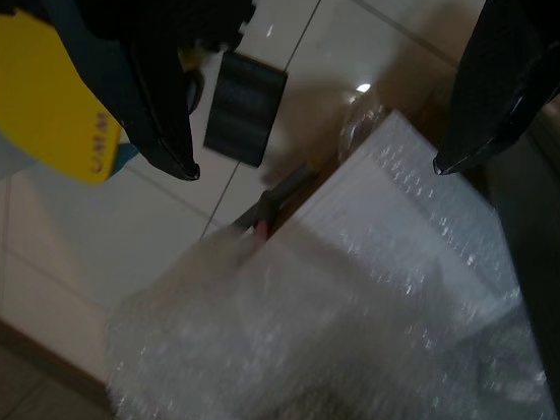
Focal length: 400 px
- The point at (398, 275) vs the point at (348, 410): how much deeper into the scene is the first? I need it in centimetres. Number only.
= 6.6
- Straight-line distance, the point at (12, 8) to the point at (165, 113)? I need it in centimetres. Number only.
= 58.7
- Depth of the point at (288, 358) from the viewer? I need it in centimetres. Number only.
= 38.8
- Next: depth of the point at (12, 8) minus depth of the point at (165, 113). I need it in centimetres. Number only.
= 43.4
- Order the point at (79, 11) and the point at (392, 415) by distance to the camera: which is closest?
= point at (79, 11)
